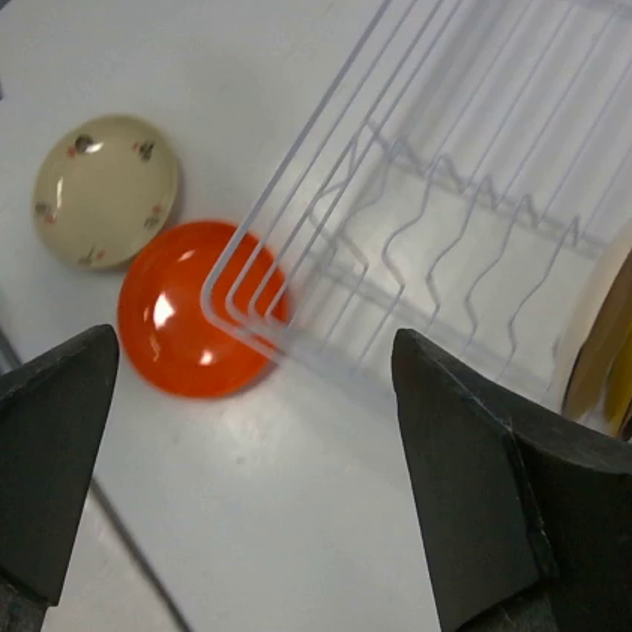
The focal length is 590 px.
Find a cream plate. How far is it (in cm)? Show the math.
Pixel: (105, 188)
Edge pixels: (48, 246), (160, 135)
Size in the image = √((160 - 48)² + (246 - 135)²) = 158 px
True size ≈ 14.7 cm
Distance = focal length × true size / size in the image = 590 × 14.7 / 158 = 54.9 cm
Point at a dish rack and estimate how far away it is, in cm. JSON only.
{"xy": [539, 83], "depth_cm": 46.7}
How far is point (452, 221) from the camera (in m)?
0.46
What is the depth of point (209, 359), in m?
0.48
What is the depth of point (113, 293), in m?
0.53
